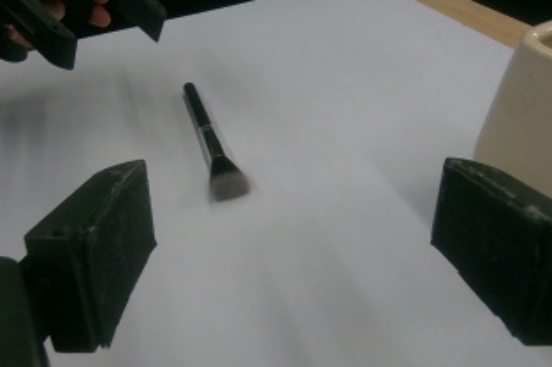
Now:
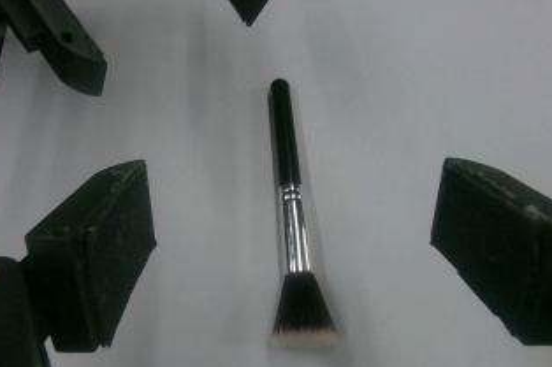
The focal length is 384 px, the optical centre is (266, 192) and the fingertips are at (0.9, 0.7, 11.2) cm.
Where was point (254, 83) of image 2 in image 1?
[170, 93]
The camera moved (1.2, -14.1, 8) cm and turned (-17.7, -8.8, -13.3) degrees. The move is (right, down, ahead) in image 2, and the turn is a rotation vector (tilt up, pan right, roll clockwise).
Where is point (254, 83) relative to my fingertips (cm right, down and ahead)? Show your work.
Match in image 1: (170, 93)
Lens distortion: small
With the camera's turn undone = (170, 93) rotated by (17.7, 8.8, 13.3) degrees = (264, -60)
Disparity in y = -60 - 83 = -143 px
Pixels from centre = -60 - 192 = -252 px
Depth = (focal length * move down - pixels from centre * move ahead) / disparity = (384 * (-14.1) - (-252) * 8) / (-143) = (-5414.4 - (-2016)) / (-143) = -3398.4 / (-143) = 23.8 cm
Right of the camera = (x - centre x) * depth / focal length = (254 - 266) * 23.8 / 384 = -0.7 cm
Down from the camera = (y - centre y) * depth / focal length = (83 - 192) * 23.8 / 384 = -6.8 cm
From the fingertips = (right, down, depth) - fingertips = (-0.7, -6.8, 23.8) - (0.9, 0.7, 11.2) = (-1.6, -7.5, 12.6) cm
If I closed now, would that point be between the fingertips? no
